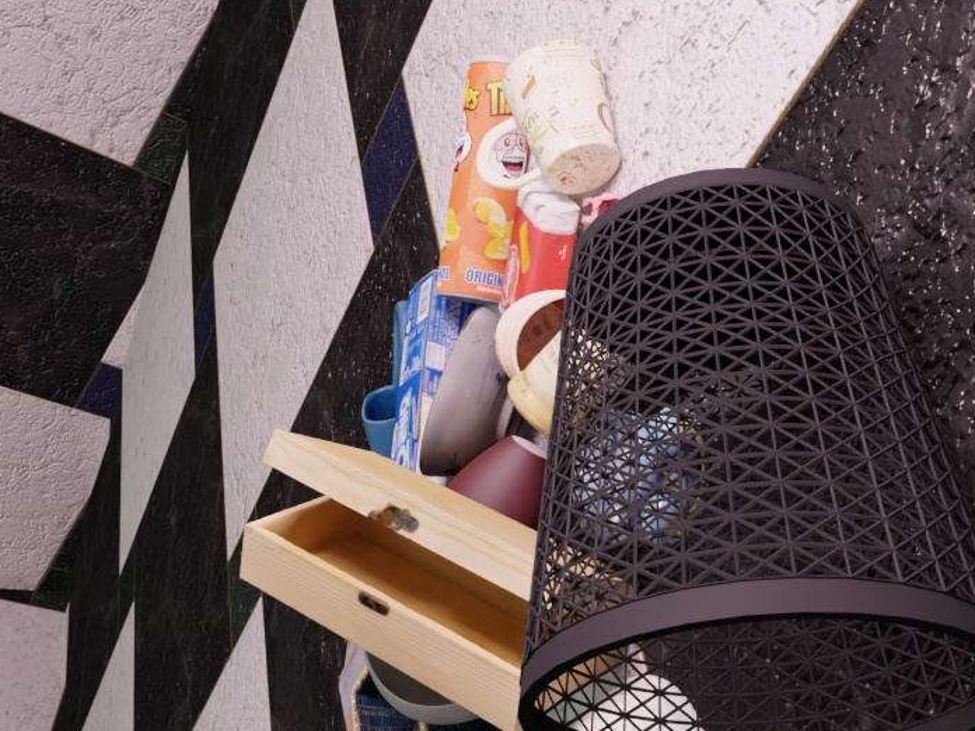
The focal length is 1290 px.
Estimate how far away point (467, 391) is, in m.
1.012
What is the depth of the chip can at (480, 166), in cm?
113.3
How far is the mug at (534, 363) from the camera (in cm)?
95.5
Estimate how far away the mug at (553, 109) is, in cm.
100.2
